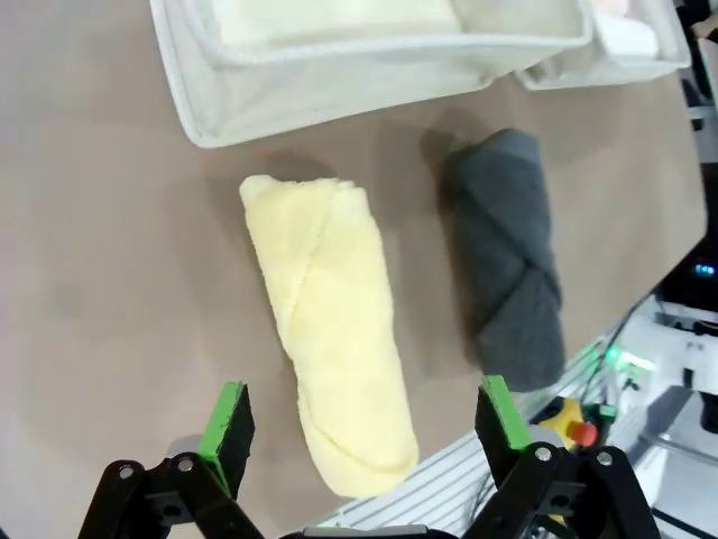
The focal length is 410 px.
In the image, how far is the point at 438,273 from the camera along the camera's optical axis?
13.29 inches

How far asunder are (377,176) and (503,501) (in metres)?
0.26

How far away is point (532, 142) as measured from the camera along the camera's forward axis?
275mm

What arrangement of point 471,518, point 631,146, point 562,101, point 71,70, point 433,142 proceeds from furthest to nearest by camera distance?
point 471,518
point 631,146
point 562,101
point 433,142
point 71,70

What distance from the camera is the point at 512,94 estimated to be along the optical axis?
35.9 cm

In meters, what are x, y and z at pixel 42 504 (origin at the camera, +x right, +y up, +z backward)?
(-0.244, -0.177, -0.208)

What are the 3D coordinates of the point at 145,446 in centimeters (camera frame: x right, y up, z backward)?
(-15.2, -12.2, -24.7)

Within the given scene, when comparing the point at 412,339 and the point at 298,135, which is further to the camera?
the point at 412,339

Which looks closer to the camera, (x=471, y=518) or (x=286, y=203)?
(x=286, y=203)

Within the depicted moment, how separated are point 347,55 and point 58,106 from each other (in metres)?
0.21

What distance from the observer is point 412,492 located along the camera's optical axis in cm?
52.9

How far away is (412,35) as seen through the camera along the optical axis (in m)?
0.31

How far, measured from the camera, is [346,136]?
29.4 cm

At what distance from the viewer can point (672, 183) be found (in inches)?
21.22

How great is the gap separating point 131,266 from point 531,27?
0.35 m

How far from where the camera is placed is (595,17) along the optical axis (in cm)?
25.4

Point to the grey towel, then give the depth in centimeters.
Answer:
(511,258), 28.7 centimeters

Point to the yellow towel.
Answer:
(331,326)

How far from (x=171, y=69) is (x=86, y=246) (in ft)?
0.43
